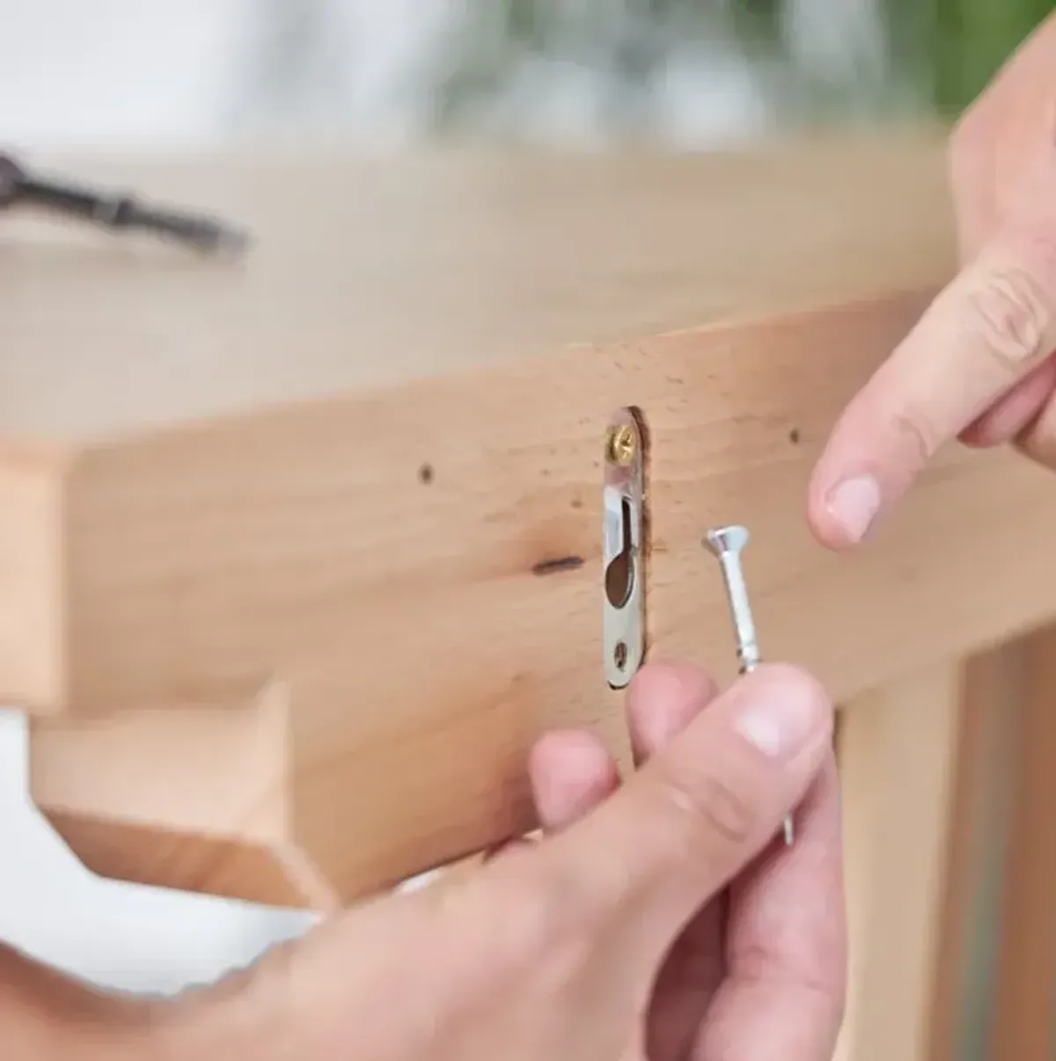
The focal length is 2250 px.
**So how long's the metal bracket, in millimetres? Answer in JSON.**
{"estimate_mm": 52}

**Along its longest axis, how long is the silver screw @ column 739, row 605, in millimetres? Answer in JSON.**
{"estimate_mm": 60}

